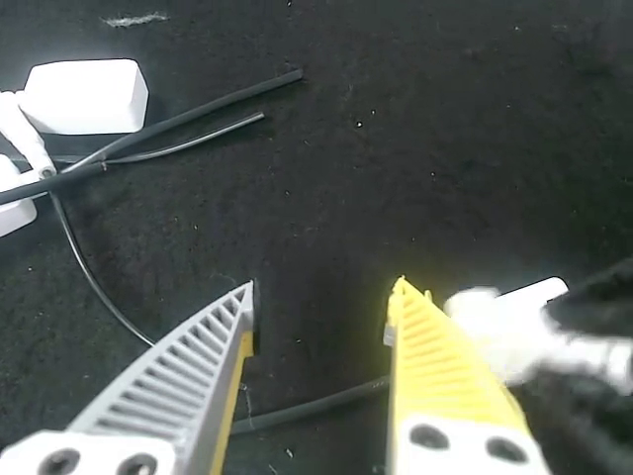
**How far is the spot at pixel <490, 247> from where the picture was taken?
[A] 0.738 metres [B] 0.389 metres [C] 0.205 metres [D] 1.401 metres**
[C]

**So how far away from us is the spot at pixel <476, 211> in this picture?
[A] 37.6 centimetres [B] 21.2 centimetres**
[B]

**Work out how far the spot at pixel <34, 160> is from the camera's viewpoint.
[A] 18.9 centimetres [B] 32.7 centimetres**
[A]

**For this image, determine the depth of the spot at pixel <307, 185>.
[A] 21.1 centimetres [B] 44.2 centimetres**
[A]

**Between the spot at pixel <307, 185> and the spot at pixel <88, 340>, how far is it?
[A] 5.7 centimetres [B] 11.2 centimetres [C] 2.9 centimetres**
[B]

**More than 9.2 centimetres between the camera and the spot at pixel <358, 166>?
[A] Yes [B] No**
[A]

